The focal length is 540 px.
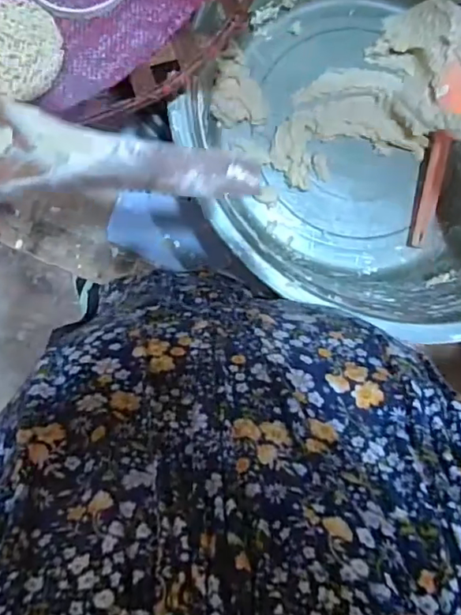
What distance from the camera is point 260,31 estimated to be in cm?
56.9

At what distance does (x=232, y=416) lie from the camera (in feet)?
0.99

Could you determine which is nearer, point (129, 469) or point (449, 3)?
point (129, 469)

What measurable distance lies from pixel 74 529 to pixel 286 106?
47.0cm

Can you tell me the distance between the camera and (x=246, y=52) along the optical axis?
1.870ft

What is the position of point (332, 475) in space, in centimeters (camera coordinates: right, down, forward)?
(4.6, 7.1, 27.0)

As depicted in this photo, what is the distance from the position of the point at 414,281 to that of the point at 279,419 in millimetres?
338

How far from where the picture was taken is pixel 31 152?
0.20 meters

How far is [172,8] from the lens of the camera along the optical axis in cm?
37.0

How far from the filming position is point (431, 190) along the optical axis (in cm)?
57.8

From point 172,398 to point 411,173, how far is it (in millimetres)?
422

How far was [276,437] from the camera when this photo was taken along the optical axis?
0.30 meters

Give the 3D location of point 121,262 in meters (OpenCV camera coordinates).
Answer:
(-0.118, -0.055, 0.594)

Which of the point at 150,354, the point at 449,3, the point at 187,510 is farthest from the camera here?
the point at 449,3

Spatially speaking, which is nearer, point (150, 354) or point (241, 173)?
point (241, 173)

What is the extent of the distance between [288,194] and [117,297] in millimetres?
214

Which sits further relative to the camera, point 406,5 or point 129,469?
point 406,5

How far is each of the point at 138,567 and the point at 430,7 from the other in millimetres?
602

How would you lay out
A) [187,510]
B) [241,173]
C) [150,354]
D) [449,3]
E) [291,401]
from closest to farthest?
1. [241,173]
2. [187,510]
3. [291,401]
4. [150,354]
5. [449,3]

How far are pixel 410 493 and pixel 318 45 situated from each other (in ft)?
1.64

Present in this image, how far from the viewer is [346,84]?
584 millimetres

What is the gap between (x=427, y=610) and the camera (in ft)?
0.73

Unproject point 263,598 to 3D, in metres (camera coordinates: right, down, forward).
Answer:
(0.012, 0.099, 0.226)
